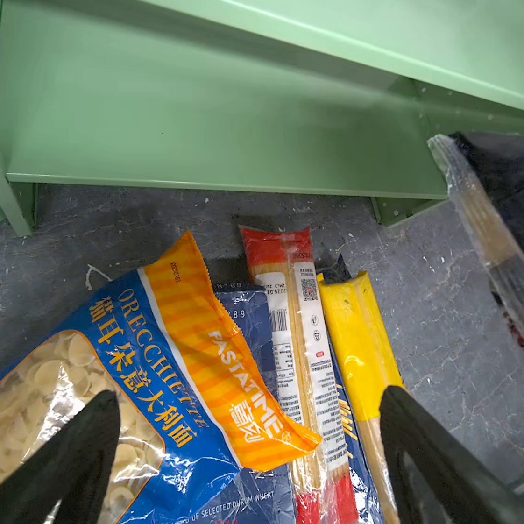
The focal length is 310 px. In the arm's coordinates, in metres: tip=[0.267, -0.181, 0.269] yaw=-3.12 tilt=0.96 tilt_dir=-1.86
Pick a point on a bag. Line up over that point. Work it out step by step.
Bag: at (154, 342)
Spot straight below the gripper: (163, 396)
Error right in the picture ~ -0.012 m
Error up in the picture ~ 0.031 m
Picture right, in the arm's axes = (cos(yaw), sin(yaw)) = (cos(-3.12), sin(-3.12)) = (-1.000, -0.022)
Picture up, in the arm's axes = (-sin(yaw), cos(yaw)) = (0.022, -1.000)
Move = error right * picture right + error up * picture up = -0.012 * (-1.000, -0.022) + 0.031 * (0.022, -1.000) = (0.013, -0.031) m
New position = tip + move = (0.267, -0.181) + (0.013, -0.031) = (0.280, -0.212) m
Distance to move = sqrt(0.013**2 + (-0.031)**2) = 0.034 m
Lined up to begin with (within 0.02 m)? 0.034 >= 0.02, so no
